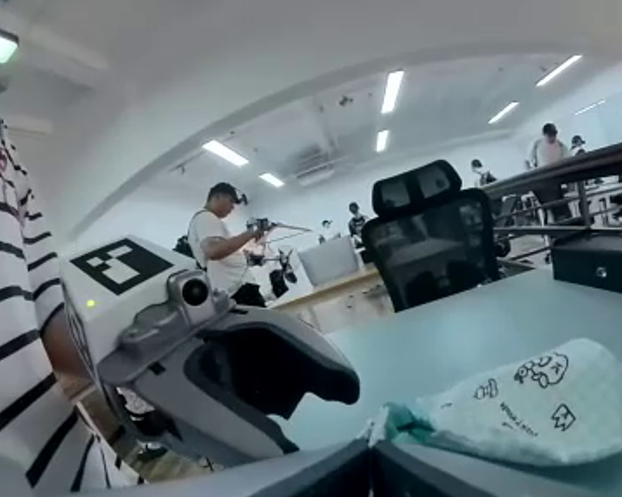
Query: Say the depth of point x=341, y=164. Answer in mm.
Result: Approx. 5310mm.
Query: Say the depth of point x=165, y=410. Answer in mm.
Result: Approx. 102mm.
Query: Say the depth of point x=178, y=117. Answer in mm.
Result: Approx. 2102mm.
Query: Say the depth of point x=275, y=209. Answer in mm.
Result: Approx. 5585mm.
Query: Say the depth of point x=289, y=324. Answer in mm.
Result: Approx. 178mm.
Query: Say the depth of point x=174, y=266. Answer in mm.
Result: Approx. 184mm.
